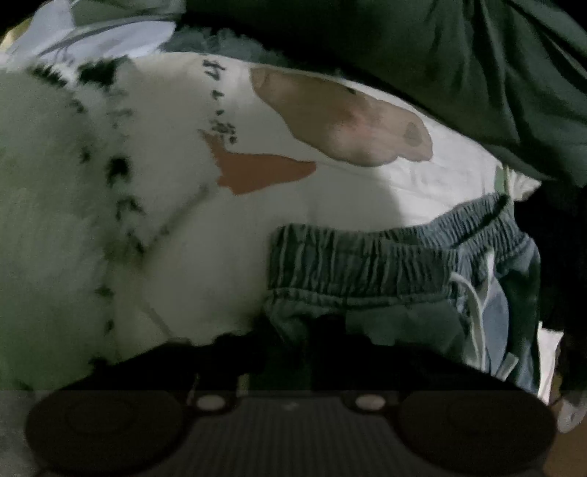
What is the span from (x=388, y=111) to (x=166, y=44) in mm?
222

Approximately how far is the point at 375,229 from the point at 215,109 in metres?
0.145

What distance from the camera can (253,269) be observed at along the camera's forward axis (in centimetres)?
15.8

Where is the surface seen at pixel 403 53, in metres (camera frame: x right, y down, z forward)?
(0.106, -0.203, 0.196)

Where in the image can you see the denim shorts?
(385, 264)

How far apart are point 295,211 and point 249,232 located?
0.114 ft

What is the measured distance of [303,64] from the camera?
8.62 inches

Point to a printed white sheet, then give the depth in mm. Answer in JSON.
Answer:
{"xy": [422, 176], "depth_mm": 238}

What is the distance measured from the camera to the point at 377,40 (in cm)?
18.4

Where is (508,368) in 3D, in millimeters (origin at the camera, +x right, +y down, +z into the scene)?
(229, 116, 208)

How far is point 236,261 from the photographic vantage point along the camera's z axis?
0.507 ft

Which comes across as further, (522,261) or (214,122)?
(522,261)

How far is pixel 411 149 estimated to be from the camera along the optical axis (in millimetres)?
240

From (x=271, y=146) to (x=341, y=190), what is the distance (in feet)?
0.197

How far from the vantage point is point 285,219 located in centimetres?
17.2

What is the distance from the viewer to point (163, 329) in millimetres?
136

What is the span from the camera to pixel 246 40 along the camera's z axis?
0.638 ft

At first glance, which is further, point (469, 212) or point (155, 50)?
point (469, 212)
